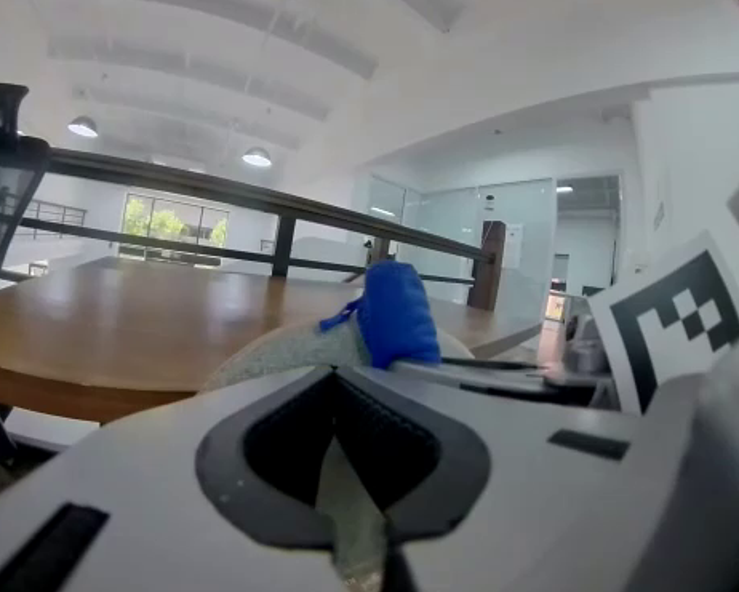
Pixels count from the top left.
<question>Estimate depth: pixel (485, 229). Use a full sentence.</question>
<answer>The distance between the lens and pixel (485, 229) is 1.81 m.</answer>
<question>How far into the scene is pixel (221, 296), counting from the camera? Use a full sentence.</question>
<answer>In camera coordinates, pixel (221, 296) has a depth of 0.36 m.</answer>
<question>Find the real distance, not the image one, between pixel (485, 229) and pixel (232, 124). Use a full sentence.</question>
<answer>A string stretched from pixel (485, 229) to pixel (232, 124) would measure 4.96 m.</answer>
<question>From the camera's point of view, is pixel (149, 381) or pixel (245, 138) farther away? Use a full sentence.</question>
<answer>Of pixel (245, 138) and pixel (149, 381), the camera is farther from pixel (245, 138).</answer>
